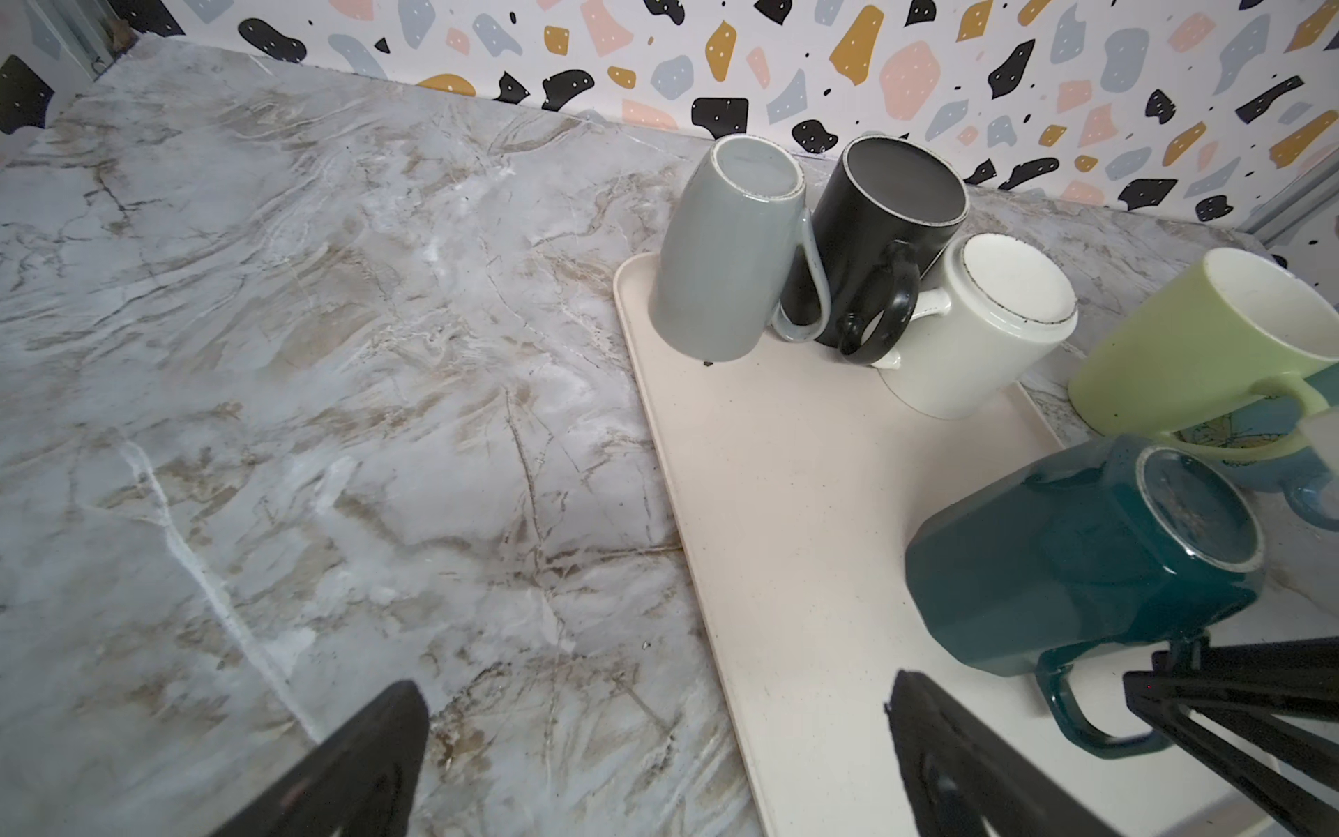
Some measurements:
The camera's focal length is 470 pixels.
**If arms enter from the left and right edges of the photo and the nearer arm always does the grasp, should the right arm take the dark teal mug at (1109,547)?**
yes

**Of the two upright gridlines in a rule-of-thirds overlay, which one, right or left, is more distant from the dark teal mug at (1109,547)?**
left

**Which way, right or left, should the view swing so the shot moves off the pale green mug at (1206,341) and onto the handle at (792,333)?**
left

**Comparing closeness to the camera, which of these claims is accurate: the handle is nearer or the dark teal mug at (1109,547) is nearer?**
the dark teal mug is nearer

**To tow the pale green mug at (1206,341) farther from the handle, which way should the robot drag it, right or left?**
right

